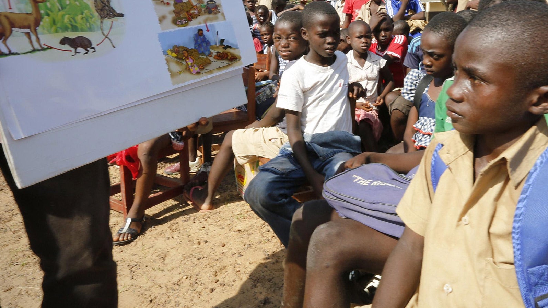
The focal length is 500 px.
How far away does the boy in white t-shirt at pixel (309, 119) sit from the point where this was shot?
191.9 cm.
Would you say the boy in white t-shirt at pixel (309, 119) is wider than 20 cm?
Yep.
